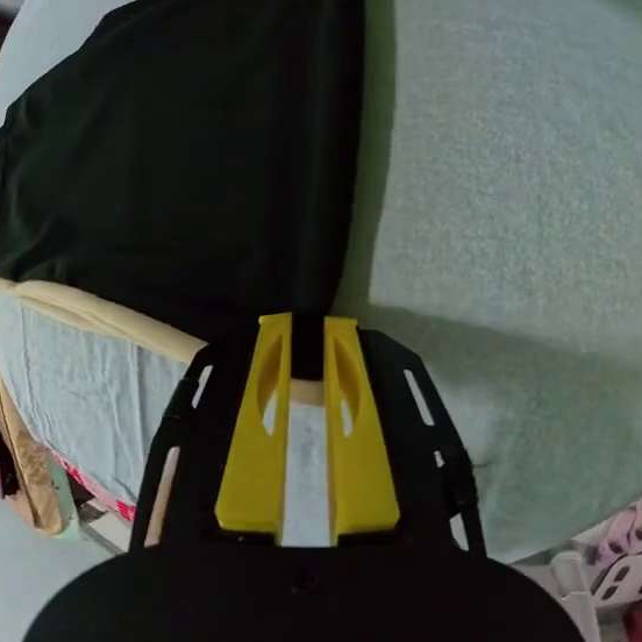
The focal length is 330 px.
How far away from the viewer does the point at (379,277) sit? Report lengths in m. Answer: 0.188m
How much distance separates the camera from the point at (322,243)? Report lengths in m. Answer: 0.184m
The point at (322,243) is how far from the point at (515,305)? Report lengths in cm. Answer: 11.4cm
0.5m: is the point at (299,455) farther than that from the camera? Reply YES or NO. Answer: NO
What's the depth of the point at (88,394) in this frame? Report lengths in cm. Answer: 30.7cm
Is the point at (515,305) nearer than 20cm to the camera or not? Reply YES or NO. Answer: YES
